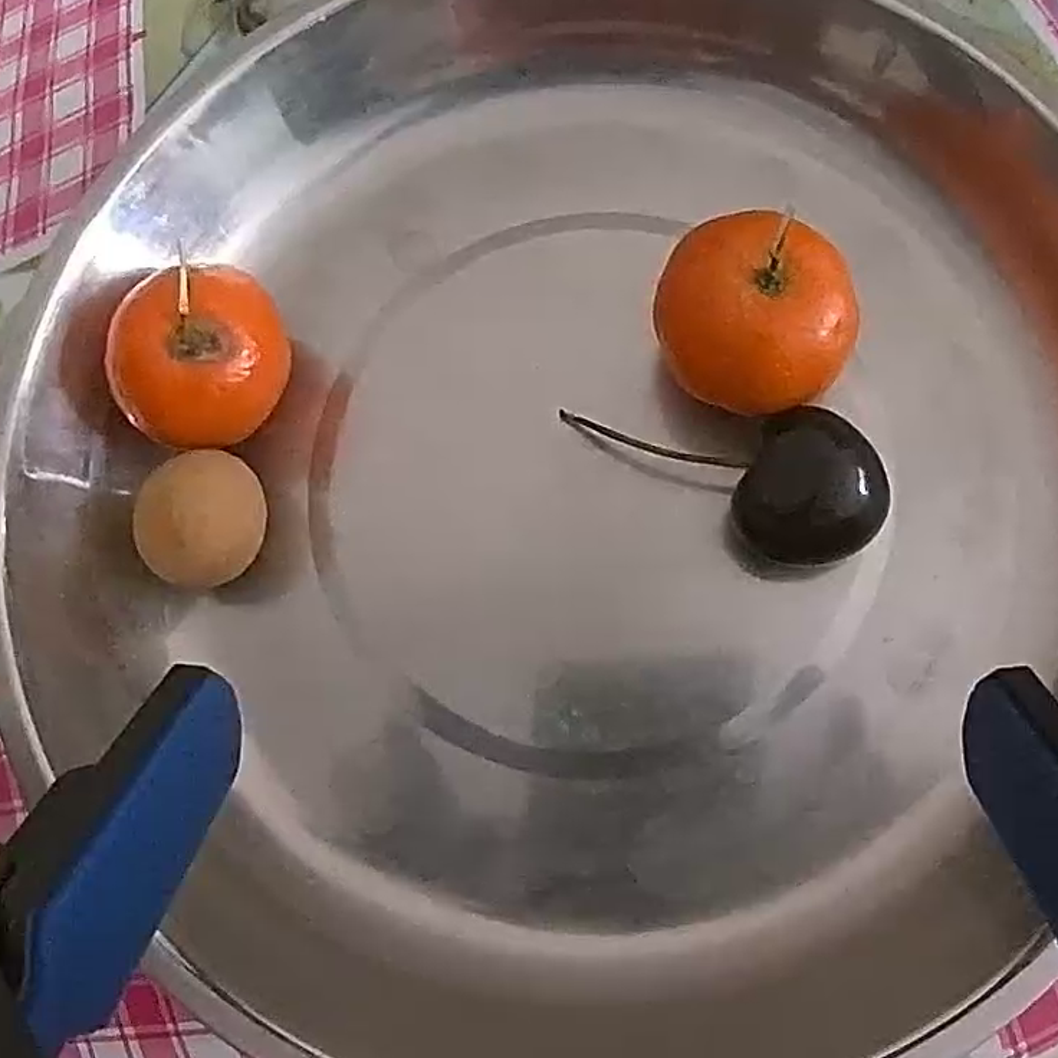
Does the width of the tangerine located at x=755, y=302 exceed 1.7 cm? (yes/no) Yes.
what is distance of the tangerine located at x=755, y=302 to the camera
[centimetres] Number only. 14.4
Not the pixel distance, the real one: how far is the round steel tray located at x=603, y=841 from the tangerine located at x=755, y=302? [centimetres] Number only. 9.7
